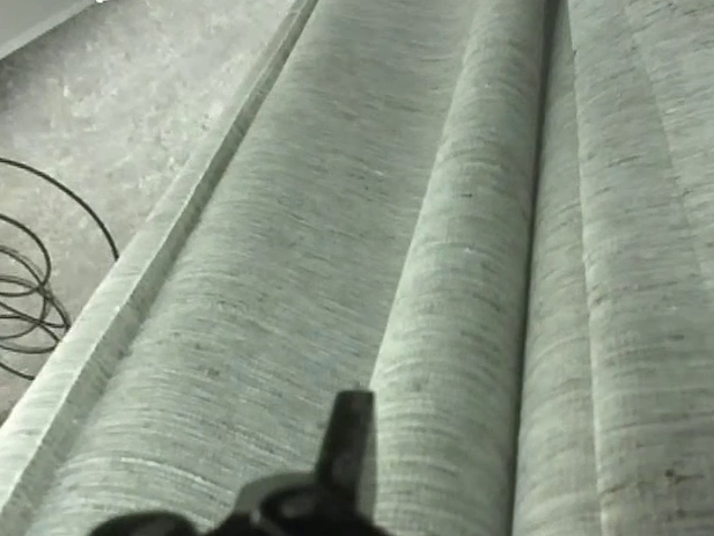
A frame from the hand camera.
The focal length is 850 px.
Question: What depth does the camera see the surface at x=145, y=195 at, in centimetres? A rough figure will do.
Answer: 155 centimetres.

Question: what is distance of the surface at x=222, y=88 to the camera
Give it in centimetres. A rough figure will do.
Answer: 142 centimetres.

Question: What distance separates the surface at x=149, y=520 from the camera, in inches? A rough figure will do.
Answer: 4 inches.

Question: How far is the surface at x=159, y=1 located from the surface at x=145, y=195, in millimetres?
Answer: 341 millimetres.

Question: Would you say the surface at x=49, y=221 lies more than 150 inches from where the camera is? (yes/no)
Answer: No.

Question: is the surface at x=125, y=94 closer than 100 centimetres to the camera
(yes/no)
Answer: No.

